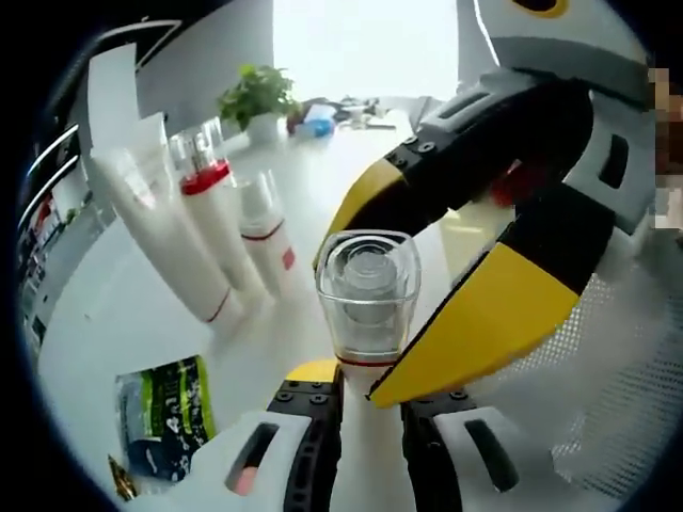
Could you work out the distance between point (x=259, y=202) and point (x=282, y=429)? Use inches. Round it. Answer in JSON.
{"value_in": 5}
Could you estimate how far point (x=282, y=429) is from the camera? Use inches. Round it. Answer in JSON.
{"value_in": 2}
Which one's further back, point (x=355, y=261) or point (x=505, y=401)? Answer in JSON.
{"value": "point (x=505, y=401)"}
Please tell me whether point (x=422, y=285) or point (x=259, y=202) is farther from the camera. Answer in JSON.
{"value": "point (x=422, y=285)"}
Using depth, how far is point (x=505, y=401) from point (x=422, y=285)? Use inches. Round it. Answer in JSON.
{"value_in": 5}
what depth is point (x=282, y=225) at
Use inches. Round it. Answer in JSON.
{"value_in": 6}
